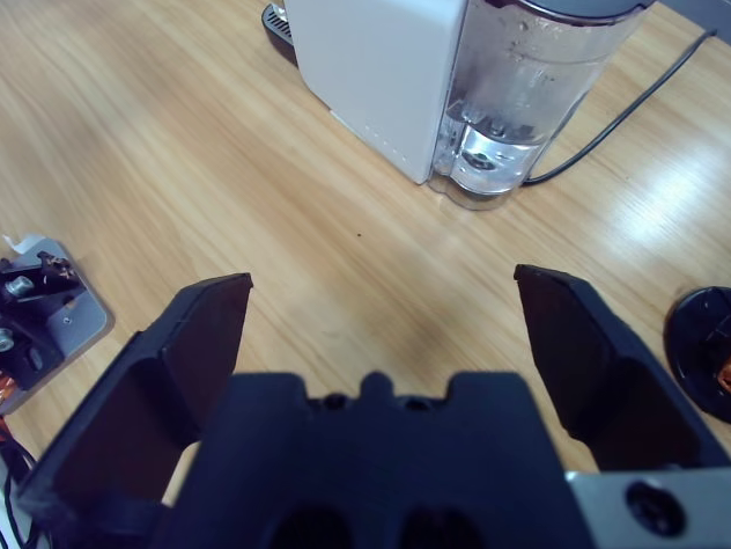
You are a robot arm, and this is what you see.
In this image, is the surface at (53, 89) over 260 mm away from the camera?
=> yes
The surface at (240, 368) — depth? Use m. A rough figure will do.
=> 0.26 m
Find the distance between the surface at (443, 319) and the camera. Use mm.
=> 274 mm
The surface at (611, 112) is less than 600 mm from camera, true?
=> yes
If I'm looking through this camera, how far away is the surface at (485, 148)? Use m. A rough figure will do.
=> 0.25 m
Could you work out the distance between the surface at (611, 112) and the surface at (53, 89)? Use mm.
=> 595 mm
